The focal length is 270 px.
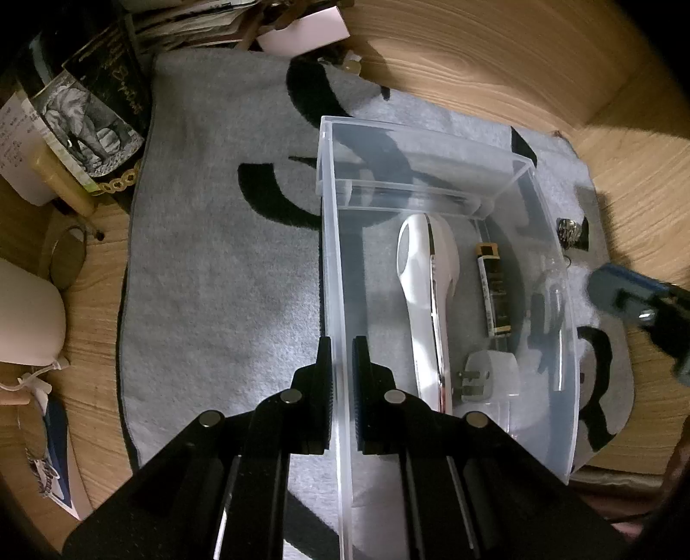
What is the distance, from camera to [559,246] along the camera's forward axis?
12.7 cm

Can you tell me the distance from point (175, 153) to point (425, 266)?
17.9 cm

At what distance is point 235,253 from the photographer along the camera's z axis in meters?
0.166

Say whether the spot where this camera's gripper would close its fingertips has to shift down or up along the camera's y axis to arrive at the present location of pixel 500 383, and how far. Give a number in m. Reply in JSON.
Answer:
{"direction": "down", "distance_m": 0.029}

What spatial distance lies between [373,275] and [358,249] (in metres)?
0.021

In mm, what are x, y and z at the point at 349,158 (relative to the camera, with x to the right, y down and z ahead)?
(3, -71, 145)

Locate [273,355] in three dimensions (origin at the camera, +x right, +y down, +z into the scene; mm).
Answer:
(-43, 47, 153)

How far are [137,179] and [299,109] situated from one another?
127 millimetres

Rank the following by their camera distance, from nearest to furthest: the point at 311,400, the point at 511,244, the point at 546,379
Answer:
the point at 311,400, the point at 546,379, the point at 511,244

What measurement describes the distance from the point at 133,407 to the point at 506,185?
31.9cm

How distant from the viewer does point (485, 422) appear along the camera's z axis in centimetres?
6.1

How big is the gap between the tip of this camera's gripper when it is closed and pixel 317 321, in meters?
0.037

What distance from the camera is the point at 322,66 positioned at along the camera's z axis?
14.7 centimetres

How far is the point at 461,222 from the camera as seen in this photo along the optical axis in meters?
0.201

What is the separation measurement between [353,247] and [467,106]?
27.5cm

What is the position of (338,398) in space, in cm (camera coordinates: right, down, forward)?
(-0.2, 4.6, 9.5)

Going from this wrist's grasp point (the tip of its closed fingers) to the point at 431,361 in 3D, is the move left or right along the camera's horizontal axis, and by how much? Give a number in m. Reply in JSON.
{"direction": "right", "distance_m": 0.048}

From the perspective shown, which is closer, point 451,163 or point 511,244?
point 451,163

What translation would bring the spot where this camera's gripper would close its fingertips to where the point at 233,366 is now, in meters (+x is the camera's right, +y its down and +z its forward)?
(-0.068, 0.019, 0.016)

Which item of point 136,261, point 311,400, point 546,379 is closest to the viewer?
point 311,400

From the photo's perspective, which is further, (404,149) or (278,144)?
(278,144)

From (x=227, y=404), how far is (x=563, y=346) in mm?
214

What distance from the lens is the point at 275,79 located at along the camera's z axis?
0.468 ft

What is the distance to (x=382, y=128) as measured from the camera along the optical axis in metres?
0.127

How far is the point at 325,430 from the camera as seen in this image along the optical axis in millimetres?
69

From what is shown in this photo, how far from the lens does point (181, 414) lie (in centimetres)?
13.2

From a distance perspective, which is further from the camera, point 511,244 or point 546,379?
point 511,244
